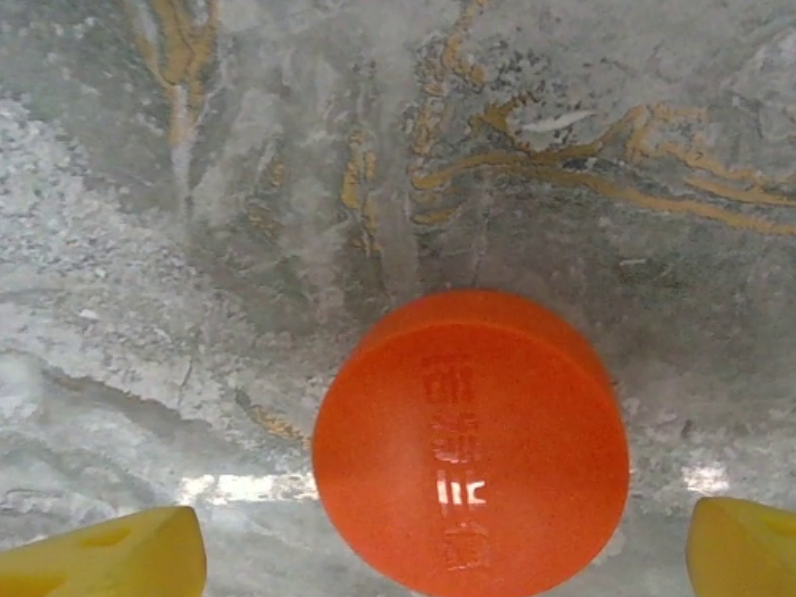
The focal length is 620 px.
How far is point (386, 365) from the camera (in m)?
0.095
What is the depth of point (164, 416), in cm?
12.4
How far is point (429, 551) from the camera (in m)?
0.102
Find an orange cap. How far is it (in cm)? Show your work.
Pixel: (471, 446)
Edge pixels: (317, 482), (619, 415)
Span in pixels = sqrt((619 - 317)^2 + (482 - 415)^2) = 309 px
Physical span: about 5.0 cm
Distance from the camera = focal length * physical span / span in pixels = 620 * 5.0 / 309 = 10.0 cm
